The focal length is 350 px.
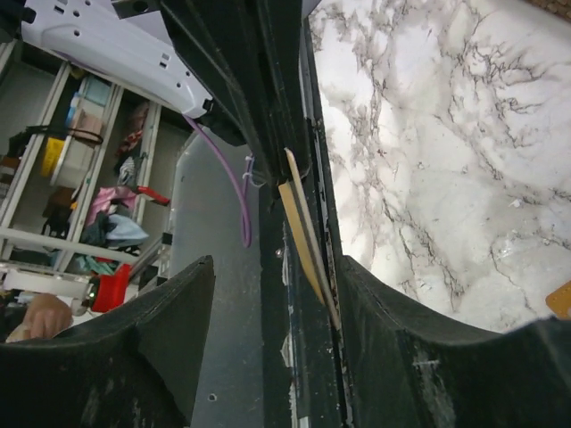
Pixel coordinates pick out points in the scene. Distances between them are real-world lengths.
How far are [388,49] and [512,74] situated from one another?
171mm

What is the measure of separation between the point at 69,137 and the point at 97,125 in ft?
0.734

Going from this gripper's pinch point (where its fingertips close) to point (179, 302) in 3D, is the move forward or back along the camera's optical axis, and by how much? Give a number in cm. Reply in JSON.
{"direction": "back", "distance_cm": 4.8}

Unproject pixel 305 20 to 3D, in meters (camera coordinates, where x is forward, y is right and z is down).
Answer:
(0.622, 0.031, -0.351)

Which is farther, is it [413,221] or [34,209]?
[34,209]

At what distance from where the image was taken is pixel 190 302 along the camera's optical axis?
0.111 meters

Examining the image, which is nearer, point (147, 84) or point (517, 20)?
point (517, 20)

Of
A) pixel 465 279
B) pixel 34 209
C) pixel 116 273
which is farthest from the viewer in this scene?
pixel 34 209

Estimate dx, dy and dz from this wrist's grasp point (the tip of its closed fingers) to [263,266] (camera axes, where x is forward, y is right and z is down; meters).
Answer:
(0.351, -0.029, 0.051)

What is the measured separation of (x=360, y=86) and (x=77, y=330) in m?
0.436

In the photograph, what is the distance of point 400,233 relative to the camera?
332 millimetres

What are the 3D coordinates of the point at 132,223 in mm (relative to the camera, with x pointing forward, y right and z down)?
(2073, -927, 41)

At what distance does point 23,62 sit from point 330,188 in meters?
2.743

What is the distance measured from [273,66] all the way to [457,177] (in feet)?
0.790

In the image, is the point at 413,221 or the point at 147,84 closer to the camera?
the point at 413,221

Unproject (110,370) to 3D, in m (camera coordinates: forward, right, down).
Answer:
(0.063, -0.032, 0.028)

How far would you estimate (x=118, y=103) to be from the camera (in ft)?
7.994

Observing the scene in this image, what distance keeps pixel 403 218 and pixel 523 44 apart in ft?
0.567

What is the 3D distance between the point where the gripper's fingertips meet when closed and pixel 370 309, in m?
0.068

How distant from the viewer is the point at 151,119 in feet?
8.429

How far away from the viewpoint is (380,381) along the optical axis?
0.077m

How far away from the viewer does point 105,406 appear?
0.207 ft

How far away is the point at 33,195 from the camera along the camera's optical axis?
2047mm

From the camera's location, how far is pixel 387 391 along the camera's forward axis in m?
0.071

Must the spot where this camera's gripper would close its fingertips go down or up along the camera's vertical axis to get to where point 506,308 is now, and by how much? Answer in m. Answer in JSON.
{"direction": "down", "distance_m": 0.045}

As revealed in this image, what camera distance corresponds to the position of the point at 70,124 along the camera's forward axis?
220.1 cm

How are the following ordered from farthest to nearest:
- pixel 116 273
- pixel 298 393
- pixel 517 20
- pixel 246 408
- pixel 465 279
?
pixel 116 273, pixel 246 408, pixel 298 393, pixel 517 20, pixel 465 279
